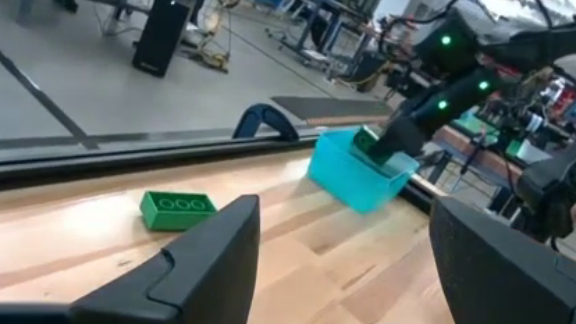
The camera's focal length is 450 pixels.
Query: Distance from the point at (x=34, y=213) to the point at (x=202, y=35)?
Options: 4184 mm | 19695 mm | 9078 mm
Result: 4184 mm
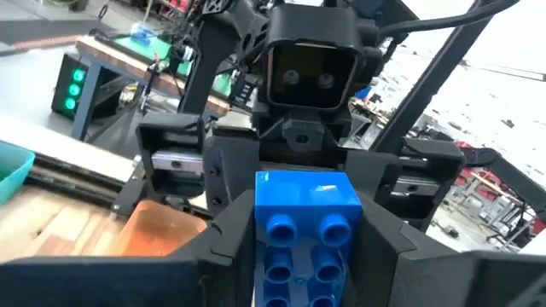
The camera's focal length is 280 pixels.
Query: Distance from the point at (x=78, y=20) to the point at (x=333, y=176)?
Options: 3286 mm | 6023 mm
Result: 6023 mm
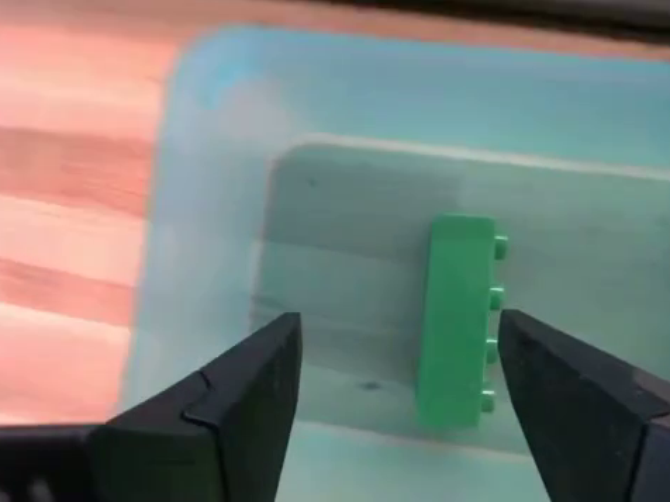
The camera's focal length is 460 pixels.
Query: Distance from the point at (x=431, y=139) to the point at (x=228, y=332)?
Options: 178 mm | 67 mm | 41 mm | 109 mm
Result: 109 mm
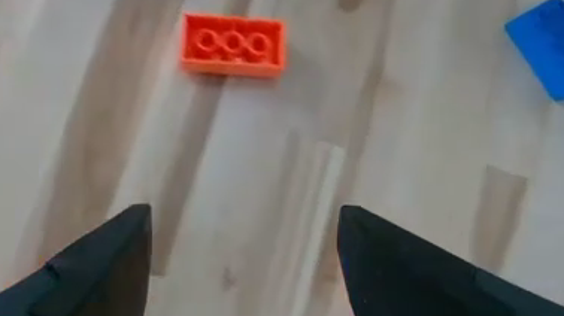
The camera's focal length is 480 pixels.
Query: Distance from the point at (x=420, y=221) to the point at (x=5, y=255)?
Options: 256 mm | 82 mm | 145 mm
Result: 256 mm
